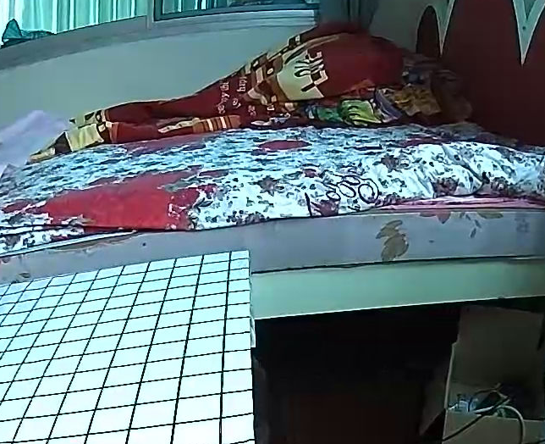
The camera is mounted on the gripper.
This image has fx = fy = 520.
Query: What's the as-the-crow-flies distance from the spot at x=55, y=110 to the spot at x=4, y=271?
[A] 154.8 centimeters [B] 277.2 centimeters
Result: A
Query: Need the closer of the spot at x=4, y=271 and the spot at x=55, y=110 to the camera.
[A] the spot at x=4, y=271 [B] the spot at x=55, y=110
Result: A
Query: Range to the spot at x=19, y=340?
[A] 248.6 centimeters [B] 128.6 centimeters [C] 66.5 centimeters
Result: C
Query: Say the depth of the spot at x=333, y=259.
[A] 168.4 centimeters [B] 95.3 centimeters
Result: B
